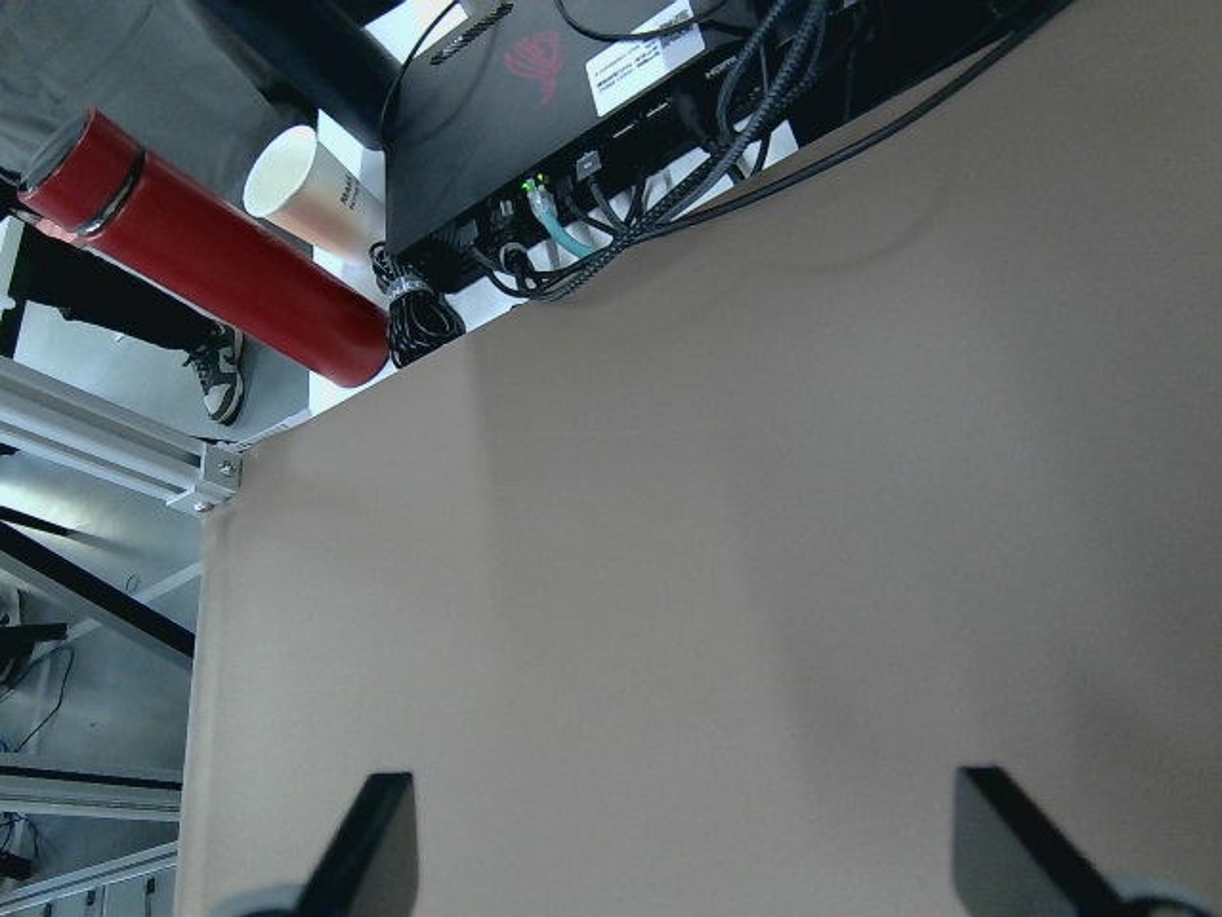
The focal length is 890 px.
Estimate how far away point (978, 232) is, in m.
0.332
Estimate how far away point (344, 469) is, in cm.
48.1
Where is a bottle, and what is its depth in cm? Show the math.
Location: (212, 256)
Endpoints: (186, 296), (241, 212)
Span in pixels = sqrt((241 - 186)^2 + (296 - 212)^2) = 100 px
True span: about 5.9 cm
Distance = focal length * true span / span in pixels = 890 * 5.9 / 100 = 52.5 cm
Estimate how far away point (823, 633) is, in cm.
31.0
